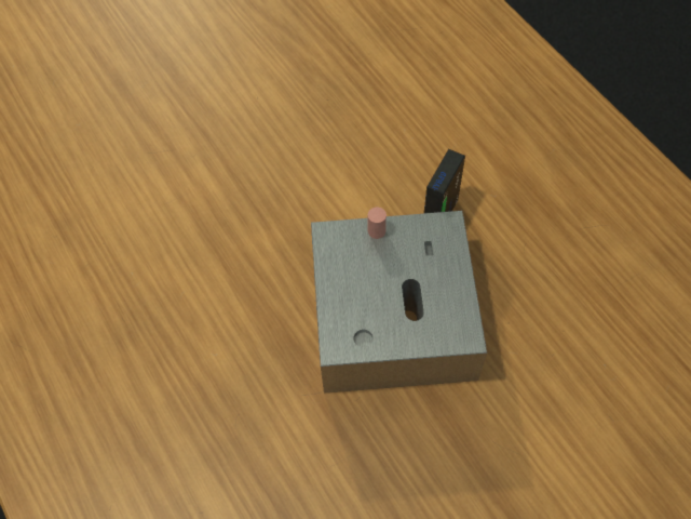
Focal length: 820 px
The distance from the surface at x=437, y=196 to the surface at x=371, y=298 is 3 inches.
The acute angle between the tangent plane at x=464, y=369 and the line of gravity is 0 deg.
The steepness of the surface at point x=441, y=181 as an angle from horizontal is 0 deg.
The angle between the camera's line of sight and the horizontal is 60 deg.
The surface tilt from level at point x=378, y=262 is 0 deg.
